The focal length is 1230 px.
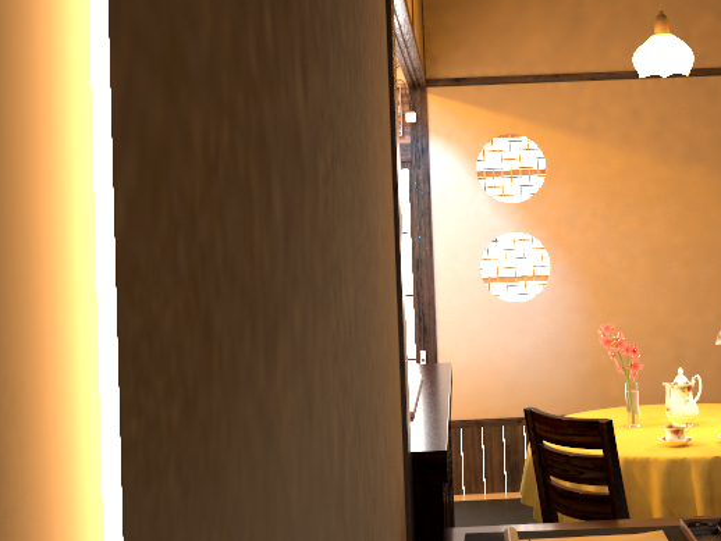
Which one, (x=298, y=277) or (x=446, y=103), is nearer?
(x=298, y=277)

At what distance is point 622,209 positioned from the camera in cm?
732

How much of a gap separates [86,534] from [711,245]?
685 cm

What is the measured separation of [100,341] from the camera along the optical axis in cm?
370

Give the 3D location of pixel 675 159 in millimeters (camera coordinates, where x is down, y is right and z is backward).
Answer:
(-665, 1899, -7282)

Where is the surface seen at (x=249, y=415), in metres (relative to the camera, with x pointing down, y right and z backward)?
(0.12, -0.09, -1.07)

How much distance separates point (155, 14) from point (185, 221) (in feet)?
0.48

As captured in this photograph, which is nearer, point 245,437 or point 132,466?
point 132,466

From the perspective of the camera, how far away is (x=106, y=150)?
367 centimetres

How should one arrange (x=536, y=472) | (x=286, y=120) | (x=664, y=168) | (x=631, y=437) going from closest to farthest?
(x=286, y=120) < (x=536, y=472) < (x=631, y=437) < (x=664, y=168)

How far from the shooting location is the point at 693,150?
727 cm

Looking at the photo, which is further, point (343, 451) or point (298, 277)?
point (343, 451)

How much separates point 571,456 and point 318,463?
9.34 feet

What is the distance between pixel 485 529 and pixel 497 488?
4001 millimetres

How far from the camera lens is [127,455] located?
2.26ft

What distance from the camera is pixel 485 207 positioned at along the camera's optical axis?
7387 mm

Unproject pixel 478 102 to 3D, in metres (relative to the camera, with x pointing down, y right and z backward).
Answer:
(-1.01, 0.71, -7.36)

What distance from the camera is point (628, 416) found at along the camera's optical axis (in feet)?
17.8

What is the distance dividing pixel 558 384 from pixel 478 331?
1.89 ft

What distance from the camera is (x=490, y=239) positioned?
24.3 feet

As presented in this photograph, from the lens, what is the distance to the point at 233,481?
986mm

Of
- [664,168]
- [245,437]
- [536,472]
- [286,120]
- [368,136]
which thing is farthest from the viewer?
[664,168]

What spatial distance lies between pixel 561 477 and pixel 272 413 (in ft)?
10.8
